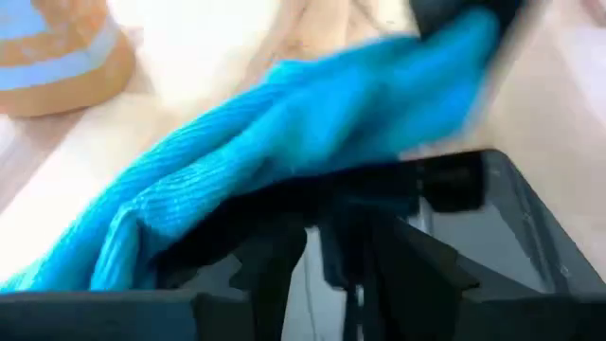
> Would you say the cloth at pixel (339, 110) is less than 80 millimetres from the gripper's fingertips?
Yes.
